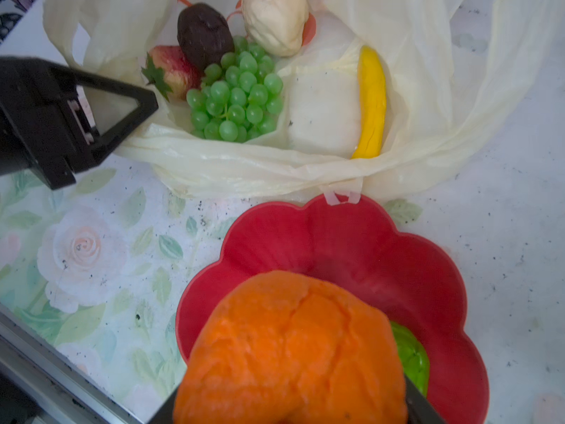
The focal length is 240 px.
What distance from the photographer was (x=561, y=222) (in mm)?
232

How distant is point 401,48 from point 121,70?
241 millimetres

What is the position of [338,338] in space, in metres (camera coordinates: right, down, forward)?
(0.015, 0.031, 0.060)

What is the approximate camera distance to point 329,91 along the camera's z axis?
0.30m

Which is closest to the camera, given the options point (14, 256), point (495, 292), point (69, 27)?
point (69, 27)

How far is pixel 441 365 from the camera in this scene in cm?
18.9

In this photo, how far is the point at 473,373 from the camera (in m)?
0.17

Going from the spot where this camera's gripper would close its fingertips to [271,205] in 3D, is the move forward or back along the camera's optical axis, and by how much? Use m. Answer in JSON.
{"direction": "forward", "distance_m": 0.130}

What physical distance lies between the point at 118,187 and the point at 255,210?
19.6 cm

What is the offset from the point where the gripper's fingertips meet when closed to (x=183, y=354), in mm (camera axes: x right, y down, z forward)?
(-89, 59, 111)

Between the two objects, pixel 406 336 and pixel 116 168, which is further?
pixel 116 168

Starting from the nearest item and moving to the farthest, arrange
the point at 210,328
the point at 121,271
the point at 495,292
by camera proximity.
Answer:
the point at 210,328 → the point at 495,292 → the point at 121,271

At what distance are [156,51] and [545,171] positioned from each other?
1.449ft

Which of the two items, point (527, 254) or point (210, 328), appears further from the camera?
point (527, 254)

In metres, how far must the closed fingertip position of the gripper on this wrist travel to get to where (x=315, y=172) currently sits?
0.14

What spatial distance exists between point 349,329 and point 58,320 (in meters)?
0.36

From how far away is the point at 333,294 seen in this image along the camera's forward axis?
0.07 meters

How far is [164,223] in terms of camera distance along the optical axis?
28.7cm

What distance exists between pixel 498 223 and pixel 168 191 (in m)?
0.37

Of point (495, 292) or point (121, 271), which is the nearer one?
point (495, 292)

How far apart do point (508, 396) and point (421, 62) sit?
0.30 metres

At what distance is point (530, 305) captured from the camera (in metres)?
0.22

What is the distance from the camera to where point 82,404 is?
26.1cm

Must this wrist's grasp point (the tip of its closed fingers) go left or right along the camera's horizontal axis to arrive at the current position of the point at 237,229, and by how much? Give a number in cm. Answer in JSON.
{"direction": "left", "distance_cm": 4.5}

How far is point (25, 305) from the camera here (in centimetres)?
28.6

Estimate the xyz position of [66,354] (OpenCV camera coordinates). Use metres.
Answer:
(-0.238, 0.148, 0.268)

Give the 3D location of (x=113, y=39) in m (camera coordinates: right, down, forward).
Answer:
(-0.127, -0.123, 0.195)
